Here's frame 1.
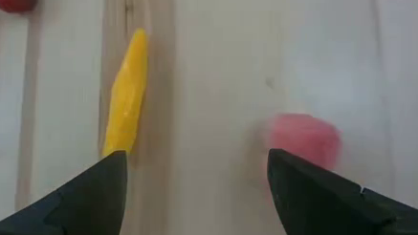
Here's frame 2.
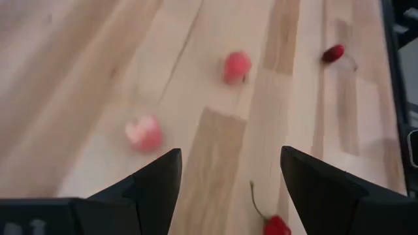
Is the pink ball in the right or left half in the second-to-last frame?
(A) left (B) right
(B) right
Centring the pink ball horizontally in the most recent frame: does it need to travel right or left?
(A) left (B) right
(B) right
